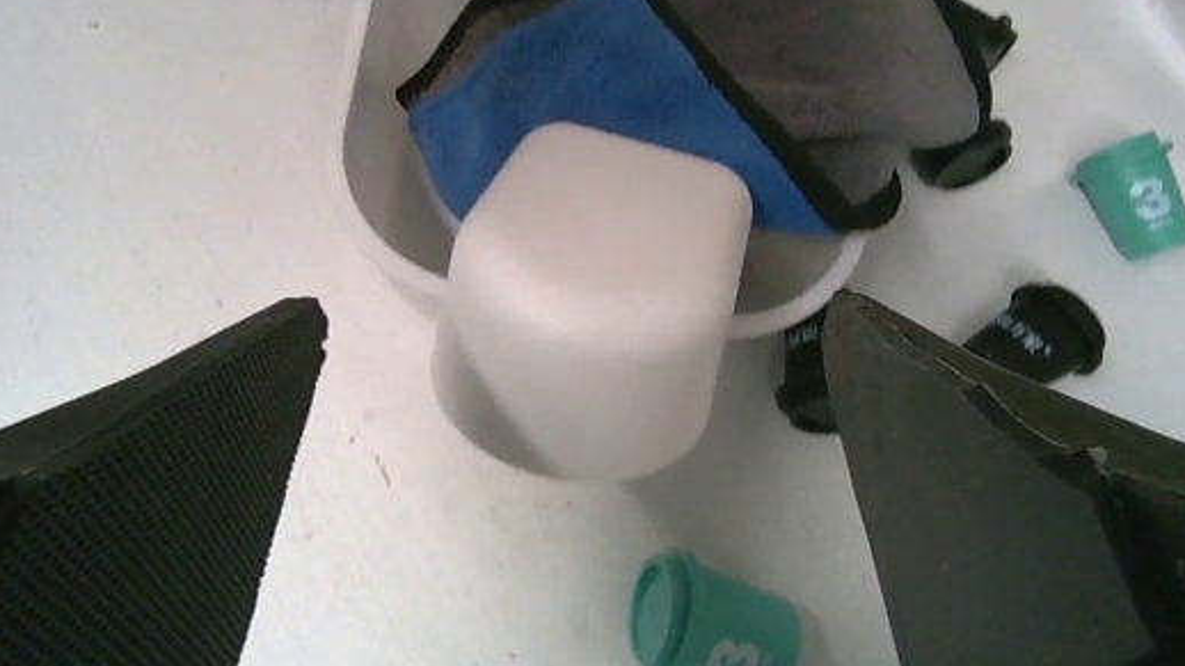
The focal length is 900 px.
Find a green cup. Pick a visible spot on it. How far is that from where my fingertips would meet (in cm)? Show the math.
Where the fingertips would meet: at (539, 322), depth ≈ 14.9 cm
Green cup: at (701, 621), depth ≈ 24.6 cm
Ahead = object depth - fingertip depth = 24.6 - 14.9 = 9.7 cm
Right of the fingertips ≈ 4.1 cm
Down from the fingertips ≈ 9.4 cm
Distance = √(ahead² + right² + down²) = √(9.7² + 4.1² + 9.4²) = 14.1 cm
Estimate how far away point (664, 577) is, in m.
0.257
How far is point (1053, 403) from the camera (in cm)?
9.4
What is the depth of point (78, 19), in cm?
33.5
